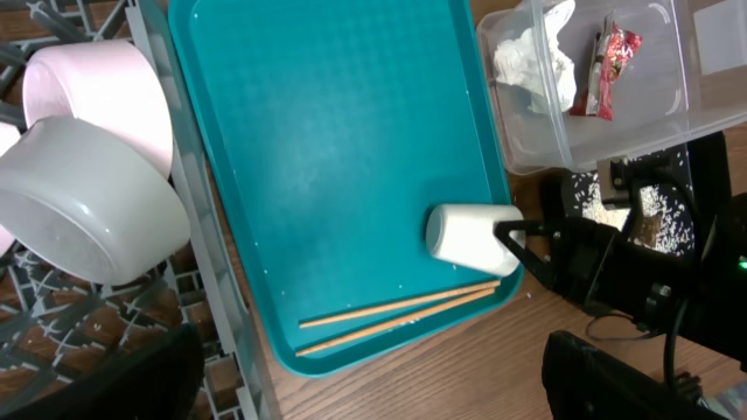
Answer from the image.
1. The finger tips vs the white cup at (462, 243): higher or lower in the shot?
lower
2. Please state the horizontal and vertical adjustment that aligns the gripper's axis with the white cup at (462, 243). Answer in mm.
88 mm right / 125 mm down
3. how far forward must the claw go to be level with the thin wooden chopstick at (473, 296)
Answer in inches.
approx. 11.4 in
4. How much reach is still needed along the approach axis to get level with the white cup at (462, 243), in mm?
approx. 258 mm
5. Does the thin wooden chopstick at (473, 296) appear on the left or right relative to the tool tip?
right
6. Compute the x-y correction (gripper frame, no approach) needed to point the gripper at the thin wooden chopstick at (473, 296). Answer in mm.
117 mm right / 218 mm down
